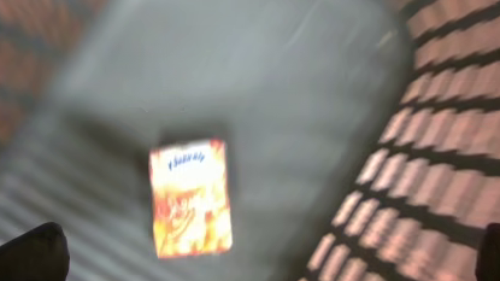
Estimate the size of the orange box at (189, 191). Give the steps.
True span ≈ 7.7 cm
Opposite edges: (186, 144), (194, 254)
Apparent span = √((194 - 186)² + (254 - 144)²) = 110 px
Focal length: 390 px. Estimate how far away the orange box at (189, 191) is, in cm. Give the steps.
Distance from the camera = focal length × true span / apparent span = 390 × 7.7 / 110 = 27.3 cm
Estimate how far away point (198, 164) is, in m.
0.275
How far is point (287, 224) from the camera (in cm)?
31.0
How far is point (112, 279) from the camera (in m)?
0.291
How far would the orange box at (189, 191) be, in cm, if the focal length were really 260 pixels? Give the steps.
Distance from the camera = focal length × true span / apparent span = 260 × 7.7 / 110 = 18.2 cm
